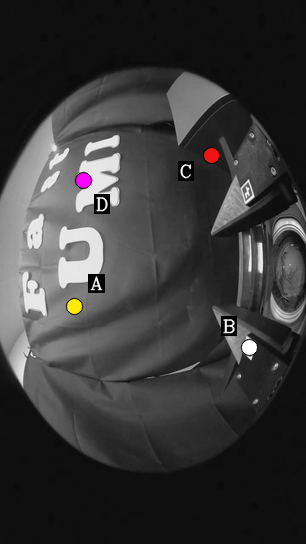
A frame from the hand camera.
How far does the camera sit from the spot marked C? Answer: The distance between the lens and the spot marked C is 75.2 cm.
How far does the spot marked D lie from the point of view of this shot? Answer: The camera sees the spot marked D at a depth of 57.8 cm.
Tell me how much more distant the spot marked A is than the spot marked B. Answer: The distance from the camera to the spot marked A minus the distance to the spot marked B comes out to 48.1 cm.
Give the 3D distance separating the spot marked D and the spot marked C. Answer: The spot marked C lies at a distance from the spot marked D of about 106.4 cm.
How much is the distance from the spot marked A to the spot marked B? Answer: The distance of the spot marked A from the spot marked B is about 73.4 cm.
